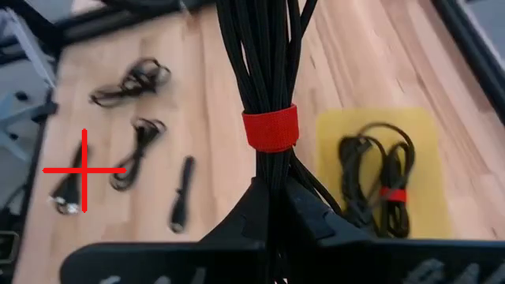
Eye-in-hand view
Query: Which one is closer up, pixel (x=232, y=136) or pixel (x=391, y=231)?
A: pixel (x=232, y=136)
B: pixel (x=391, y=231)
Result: B
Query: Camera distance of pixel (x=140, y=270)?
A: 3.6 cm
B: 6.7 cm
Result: A
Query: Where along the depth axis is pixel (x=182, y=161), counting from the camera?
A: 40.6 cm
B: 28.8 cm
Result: A
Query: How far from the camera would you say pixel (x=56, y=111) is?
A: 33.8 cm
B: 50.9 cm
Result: B
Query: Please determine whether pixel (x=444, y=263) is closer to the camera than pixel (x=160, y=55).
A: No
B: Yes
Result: B
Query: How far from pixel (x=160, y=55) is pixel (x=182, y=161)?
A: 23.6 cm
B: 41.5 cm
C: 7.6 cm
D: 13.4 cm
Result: A
